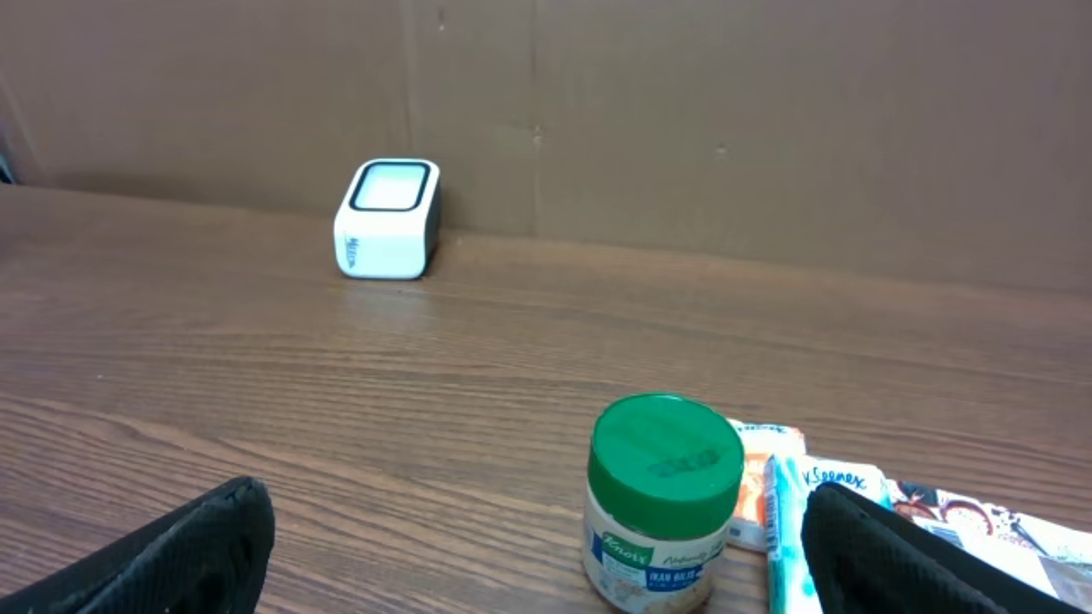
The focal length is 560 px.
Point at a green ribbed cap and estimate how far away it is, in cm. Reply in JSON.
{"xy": [666, 463], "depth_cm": 22.7}
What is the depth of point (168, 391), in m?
0.395
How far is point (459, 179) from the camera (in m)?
0.643
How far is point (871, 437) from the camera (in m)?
0.358
